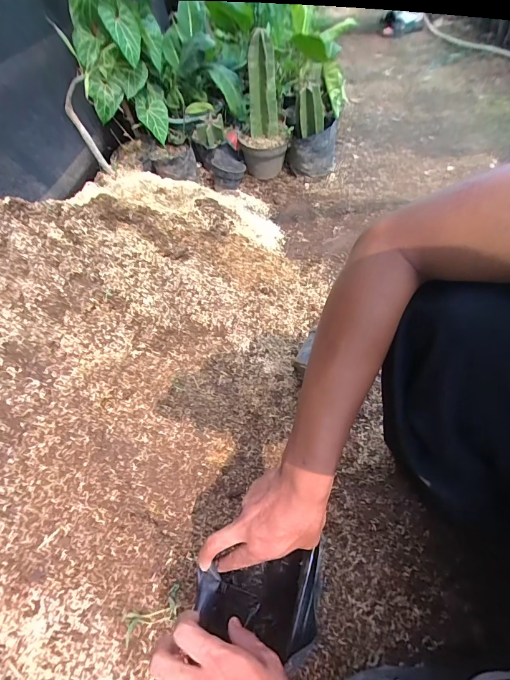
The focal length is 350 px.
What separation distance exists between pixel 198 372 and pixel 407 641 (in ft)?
1.78

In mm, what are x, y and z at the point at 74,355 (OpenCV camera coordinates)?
(-329, 28, 631)

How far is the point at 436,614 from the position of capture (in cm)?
48.7

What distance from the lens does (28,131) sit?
3.061 feet

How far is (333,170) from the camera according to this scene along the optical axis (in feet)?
4.43

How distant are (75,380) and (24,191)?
2.096 ft

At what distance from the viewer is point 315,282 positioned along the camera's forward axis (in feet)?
3.16

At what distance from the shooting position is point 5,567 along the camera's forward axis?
487mm

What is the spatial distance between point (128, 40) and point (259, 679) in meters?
1.58

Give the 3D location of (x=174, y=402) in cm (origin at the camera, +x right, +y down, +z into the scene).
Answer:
(-15.4, 12.1, 66.6)

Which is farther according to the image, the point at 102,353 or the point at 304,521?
the point at 102,353

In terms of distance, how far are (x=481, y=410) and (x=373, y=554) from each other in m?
0.38

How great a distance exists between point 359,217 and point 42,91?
1.01m

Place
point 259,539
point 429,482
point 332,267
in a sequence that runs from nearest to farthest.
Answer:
point 429,482
point 259,539
point 332,267

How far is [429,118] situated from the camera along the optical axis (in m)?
1.87

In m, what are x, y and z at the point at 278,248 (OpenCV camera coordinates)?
(0.072, -0.281, 1.064)

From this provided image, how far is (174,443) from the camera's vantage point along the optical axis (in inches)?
24.73

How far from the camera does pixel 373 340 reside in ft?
1.00

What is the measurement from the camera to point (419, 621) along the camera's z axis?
1.593 feet

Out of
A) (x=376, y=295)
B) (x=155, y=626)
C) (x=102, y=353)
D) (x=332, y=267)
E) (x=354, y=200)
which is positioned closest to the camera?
(x=376, y=295)

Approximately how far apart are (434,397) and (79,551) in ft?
1.72

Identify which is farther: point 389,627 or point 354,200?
point 354,200

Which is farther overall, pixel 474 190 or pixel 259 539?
pixel 259 539
